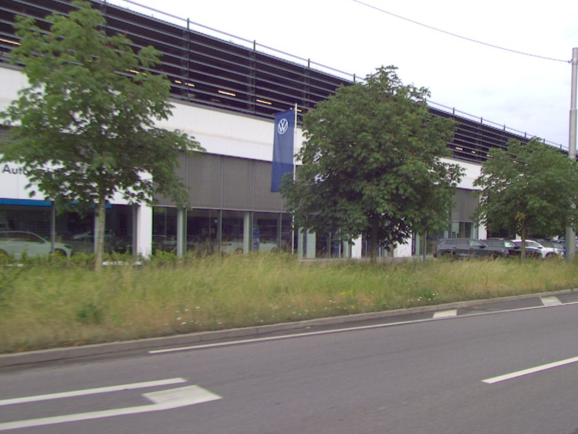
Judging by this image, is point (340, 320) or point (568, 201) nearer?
point (340, 320)

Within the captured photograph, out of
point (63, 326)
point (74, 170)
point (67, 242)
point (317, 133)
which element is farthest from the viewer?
point (67, 242)

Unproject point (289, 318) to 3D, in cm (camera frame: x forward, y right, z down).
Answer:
(946, 1, 178)

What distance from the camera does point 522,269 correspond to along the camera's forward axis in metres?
20.9

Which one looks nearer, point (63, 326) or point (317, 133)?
point (63, 326)

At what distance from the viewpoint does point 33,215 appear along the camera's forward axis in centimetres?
4116

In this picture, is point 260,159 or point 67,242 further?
point 260,159

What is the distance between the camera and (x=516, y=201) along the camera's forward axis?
77.9 ft

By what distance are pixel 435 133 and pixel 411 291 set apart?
748 centimetres

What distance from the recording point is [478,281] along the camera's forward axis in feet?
49.8

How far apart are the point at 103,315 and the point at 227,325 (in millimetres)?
1967

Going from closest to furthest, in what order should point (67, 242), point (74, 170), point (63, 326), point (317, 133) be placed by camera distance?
1. point (63, 326)
2. point (74, 170)
3. point (317, 133)
4. point (67, 242)

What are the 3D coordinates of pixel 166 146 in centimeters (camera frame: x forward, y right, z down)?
(1304, -305, -167)

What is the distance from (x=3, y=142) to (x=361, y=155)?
9.93m

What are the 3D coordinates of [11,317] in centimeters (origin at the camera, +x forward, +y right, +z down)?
(735, -394, 137)

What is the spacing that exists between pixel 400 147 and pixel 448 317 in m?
8.07

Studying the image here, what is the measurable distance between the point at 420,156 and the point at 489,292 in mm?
4997

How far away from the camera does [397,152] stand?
56.7 ft

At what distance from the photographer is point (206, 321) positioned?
8570mm

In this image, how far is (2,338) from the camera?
671 centimetres

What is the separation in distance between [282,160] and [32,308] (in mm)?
19062

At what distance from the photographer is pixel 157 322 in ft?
26.8

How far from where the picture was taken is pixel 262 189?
32.4 m
